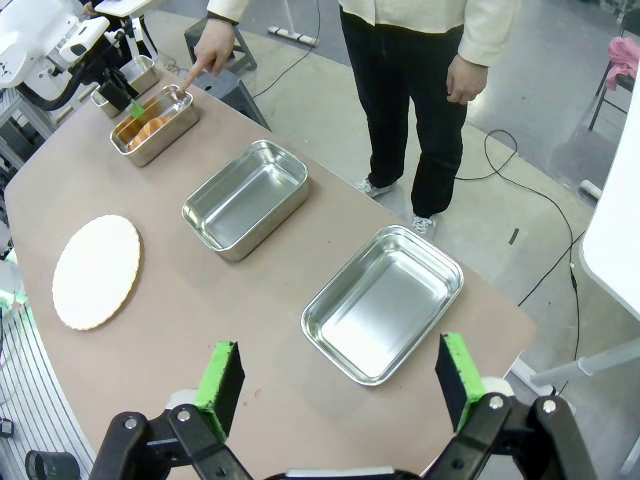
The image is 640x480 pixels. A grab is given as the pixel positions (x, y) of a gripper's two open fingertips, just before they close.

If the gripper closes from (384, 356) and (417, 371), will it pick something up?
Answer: No

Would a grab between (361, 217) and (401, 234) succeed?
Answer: No

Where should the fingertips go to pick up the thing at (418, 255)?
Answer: [[330, 267], [371, 288]]

